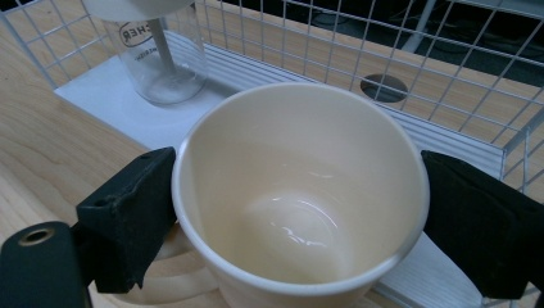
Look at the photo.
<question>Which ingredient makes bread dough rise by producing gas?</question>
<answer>Yeast.</answer>
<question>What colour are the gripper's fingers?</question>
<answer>The gripper's fingers are black.</answer>
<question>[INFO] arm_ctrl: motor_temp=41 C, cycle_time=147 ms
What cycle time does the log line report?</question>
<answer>147 ms</answer>
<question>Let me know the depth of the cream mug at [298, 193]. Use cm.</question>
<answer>15.5 cm</answer>
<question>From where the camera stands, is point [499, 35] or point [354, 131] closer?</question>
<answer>point [354, 131]</answer>
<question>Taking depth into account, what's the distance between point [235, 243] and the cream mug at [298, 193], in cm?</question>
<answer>4.5 cm</answer>
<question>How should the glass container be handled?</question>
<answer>Gently, since glass can break.</answer>
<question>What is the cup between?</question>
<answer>The two gripper fingers.</answer>
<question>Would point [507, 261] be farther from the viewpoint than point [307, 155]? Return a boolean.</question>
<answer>false</answer>
